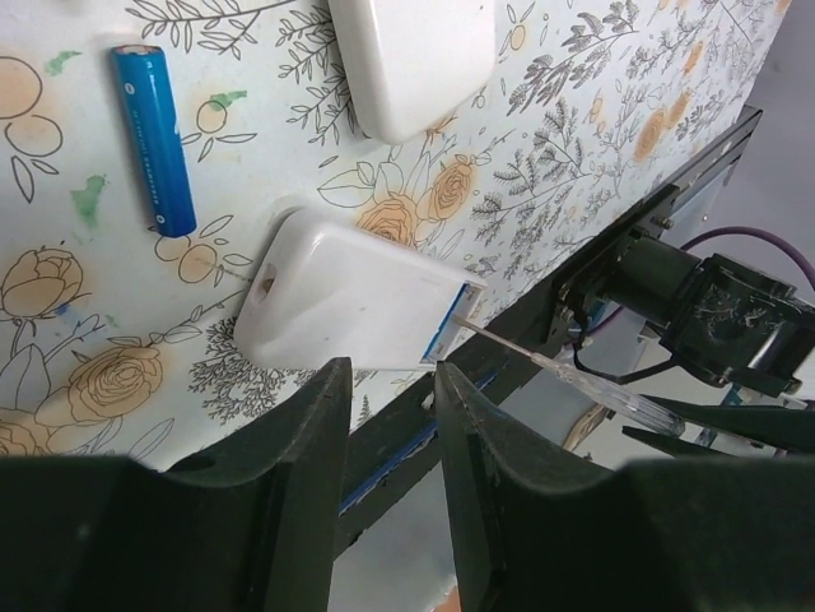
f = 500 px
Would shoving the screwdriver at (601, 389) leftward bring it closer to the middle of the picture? yes
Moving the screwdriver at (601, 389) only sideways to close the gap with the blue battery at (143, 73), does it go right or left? left
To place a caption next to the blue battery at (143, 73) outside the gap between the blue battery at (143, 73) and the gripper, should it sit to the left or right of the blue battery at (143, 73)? left
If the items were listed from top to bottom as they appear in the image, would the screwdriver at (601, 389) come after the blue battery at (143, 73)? yes
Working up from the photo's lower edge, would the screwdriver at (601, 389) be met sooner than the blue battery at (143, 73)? yes
